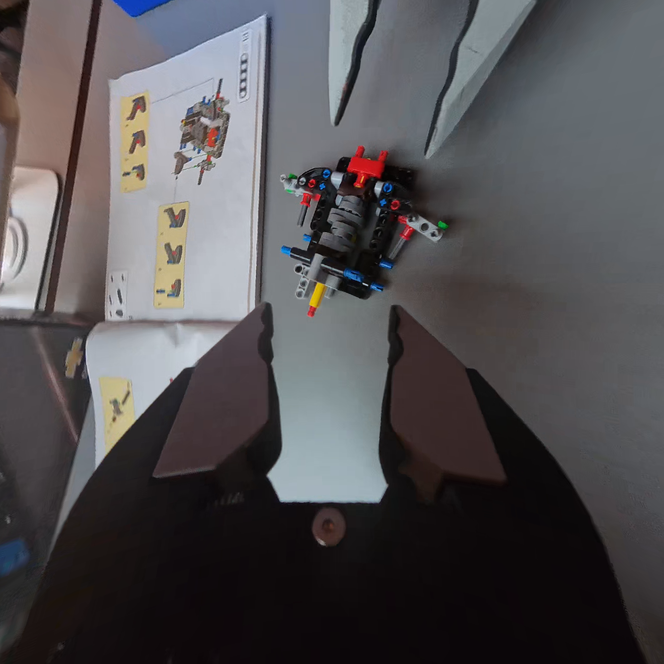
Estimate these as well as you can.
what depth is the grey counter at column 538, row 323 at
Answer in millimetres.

~161 mm

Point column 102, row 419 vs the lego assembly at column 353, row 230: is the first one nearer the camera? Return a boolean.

False

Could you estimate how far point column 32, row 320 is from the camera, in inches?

~10.0 in

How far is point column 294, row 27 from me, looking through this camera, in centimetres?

~22.6 cm

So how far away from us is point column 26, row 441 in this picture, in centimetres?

~26.9 cm

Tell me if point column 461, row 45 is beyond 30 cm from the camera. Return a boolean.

False

